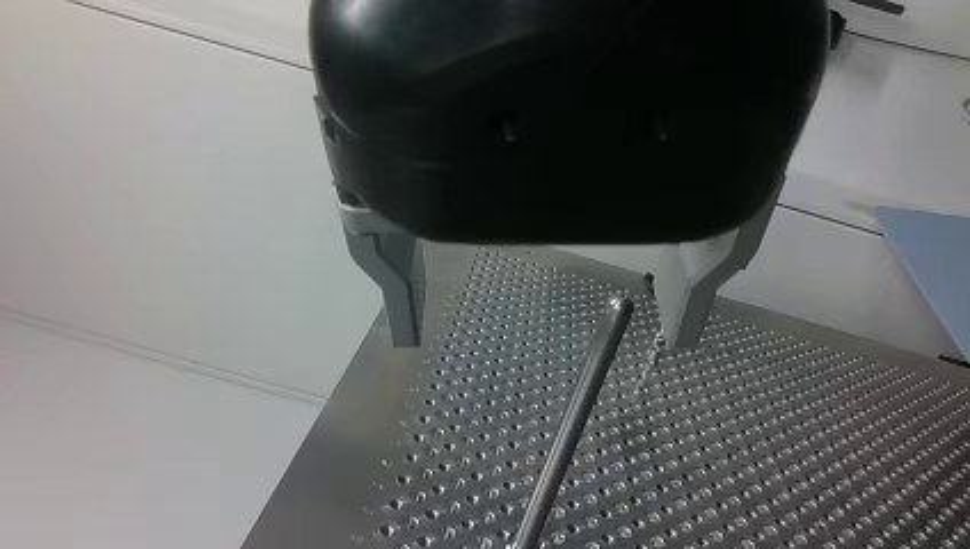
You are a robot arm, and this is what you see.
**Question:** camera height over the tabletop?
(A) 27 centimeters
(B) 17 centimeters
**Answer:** A

